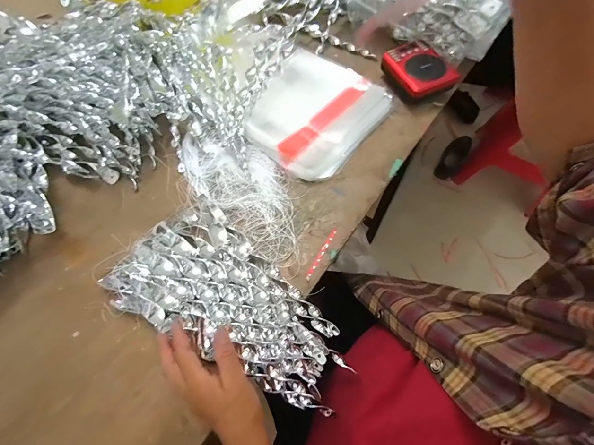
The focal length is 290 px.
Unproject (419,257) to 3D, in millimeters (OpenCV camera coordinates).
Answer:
(520, 149, 1219)

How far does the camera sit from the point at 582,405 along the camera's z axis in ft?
0.54

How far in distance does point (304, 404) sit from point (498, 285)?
3.531 feet

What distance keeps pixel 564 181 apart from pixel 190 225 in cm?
45.3

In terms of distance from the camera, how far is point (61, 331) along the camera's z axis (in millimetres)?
397

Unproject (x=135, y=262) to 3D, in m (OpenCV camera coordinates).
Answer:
(-0.231, 0.057, 0.414)

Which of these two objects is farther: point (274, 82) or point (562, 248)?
point (274, 82)

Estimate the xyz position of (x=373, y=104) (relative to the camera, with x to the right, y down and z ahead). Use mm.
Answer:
(141, -219, 531)

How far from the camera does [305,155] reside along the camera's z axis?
49.0cm

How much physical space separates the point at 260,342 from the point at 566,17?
42.6 cm

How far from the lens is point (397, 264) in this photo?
120.0 centimetres

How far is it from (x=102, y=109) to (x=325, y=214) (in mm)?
413

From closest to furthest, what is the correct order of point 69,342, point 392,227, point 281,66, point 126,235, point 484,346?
point 484,346, point 69,342, point 126,235, point 281,66, point 392,227

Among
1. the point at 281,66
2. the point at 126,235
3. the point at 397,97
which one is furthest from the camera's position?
the point at 281,66

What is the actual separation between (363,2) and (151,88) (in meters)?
0.46

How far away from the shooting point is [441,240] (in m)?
1.24

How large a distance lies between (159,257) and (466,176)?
4.814 ft

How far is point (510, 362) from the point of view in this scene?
0.691 feet

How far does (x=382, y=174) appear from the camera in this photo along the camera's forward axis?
476 mm

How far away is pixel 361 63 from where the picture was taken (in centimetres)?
60.8

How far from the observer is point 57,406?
35.7 cm

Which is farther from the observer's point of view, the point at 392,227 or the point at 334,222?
the point at 392,227

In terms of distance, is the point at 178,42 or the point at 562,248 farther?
the point at 178,42
